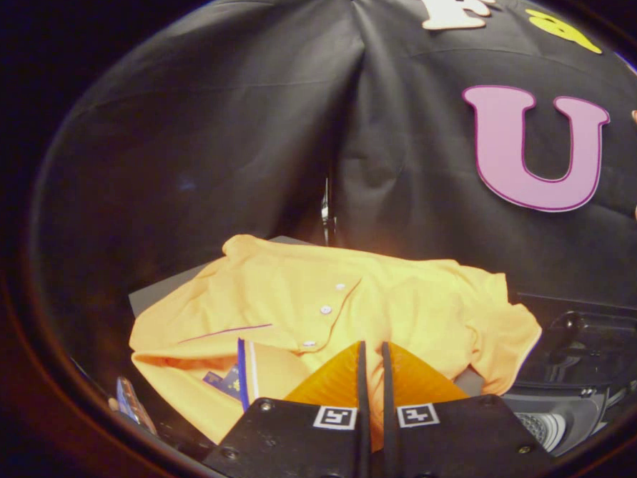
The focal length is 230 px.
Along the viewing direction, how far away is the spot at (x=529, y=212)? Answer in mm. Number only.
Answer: 318
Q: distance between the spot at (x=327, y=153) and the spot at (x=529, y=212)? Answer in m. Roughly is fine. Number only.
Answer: 0.47
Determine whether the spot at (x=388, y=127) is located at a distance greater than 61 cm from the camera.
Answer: Nope
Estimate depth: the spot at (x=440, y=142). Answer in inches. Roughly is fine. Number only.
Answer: 17
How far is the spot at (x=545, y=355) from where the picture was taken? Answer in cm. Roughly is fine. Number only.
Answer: 25
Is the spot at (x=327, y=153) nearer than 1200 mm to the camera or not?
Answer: Yep
